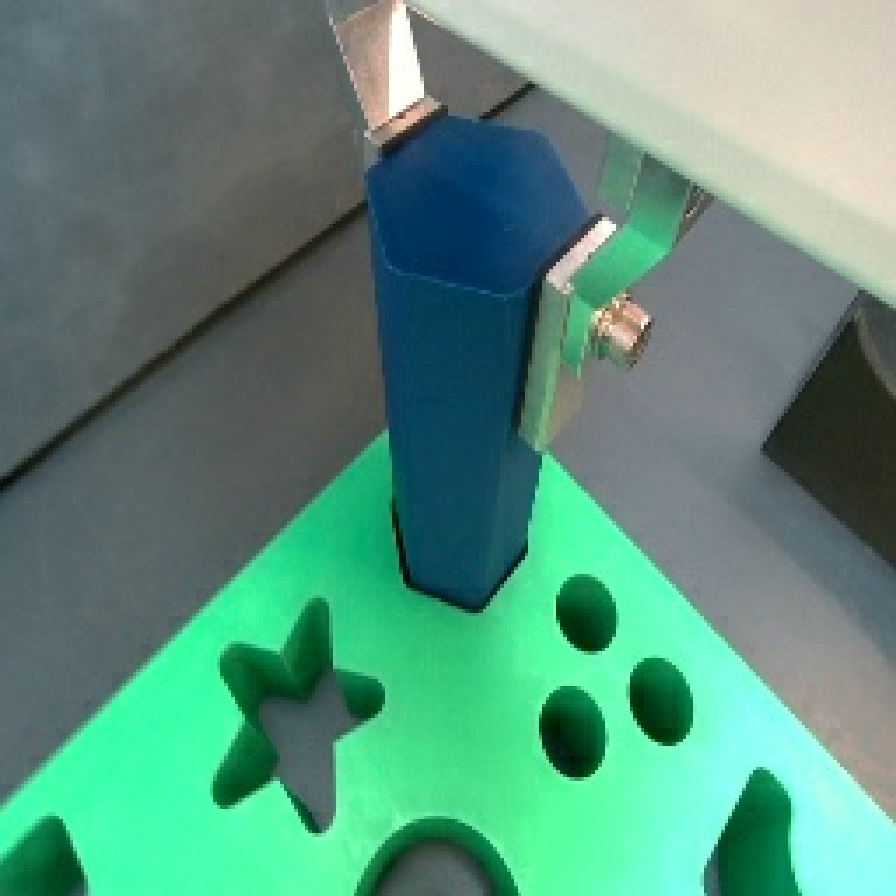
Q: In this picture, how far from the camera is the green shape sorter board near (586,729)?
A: 19.5 centimeters
